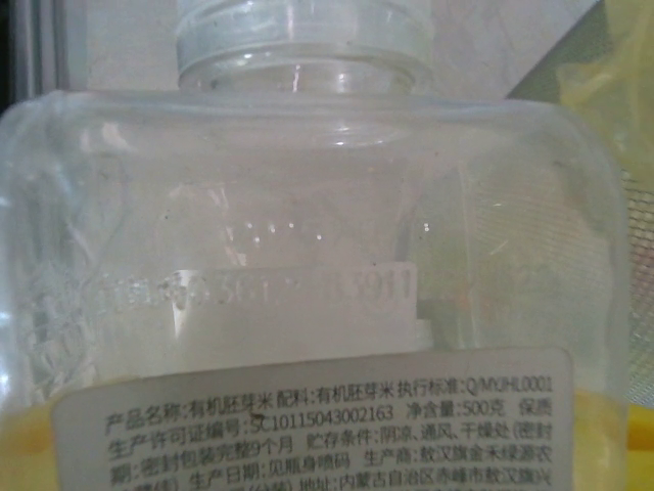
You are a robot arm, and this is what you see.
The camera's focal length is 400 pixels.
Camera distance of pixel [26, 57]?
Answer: approx. 293 mm
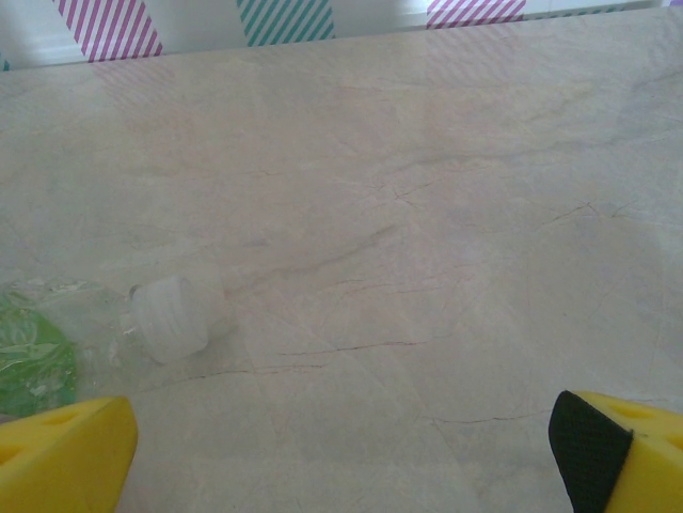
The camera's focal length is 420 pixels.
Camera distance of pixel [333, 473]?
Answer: approx. 150 mm
